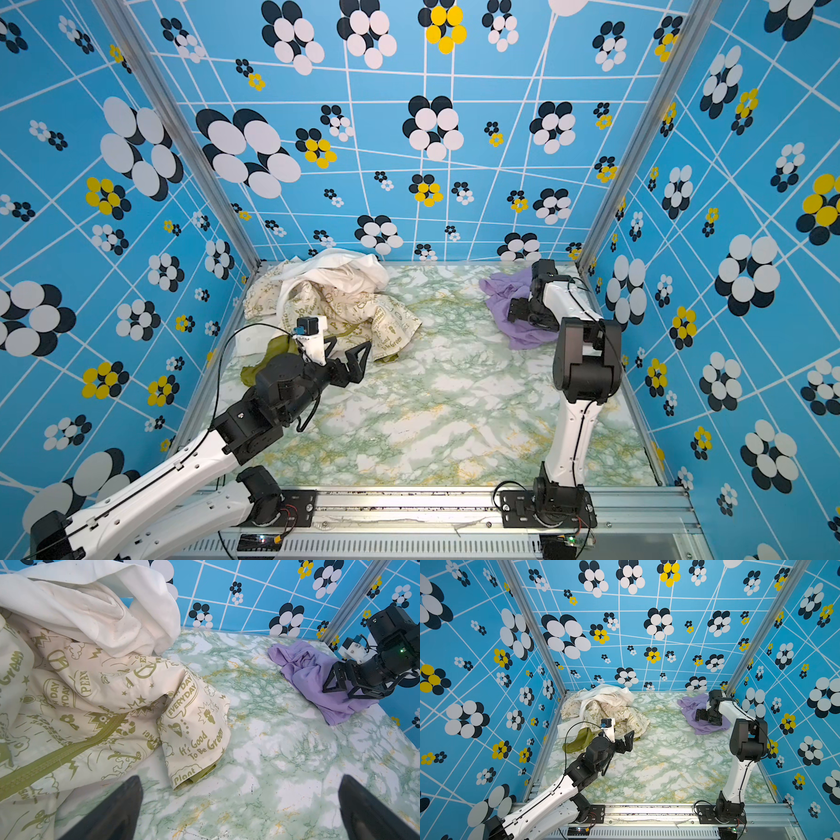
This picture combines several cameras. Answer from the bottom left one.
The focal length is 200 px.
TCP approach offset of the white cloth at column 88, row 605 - 22.0 cm
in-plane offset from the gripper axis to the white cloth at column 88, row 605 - 19.3 cm left / 4.3 cm up
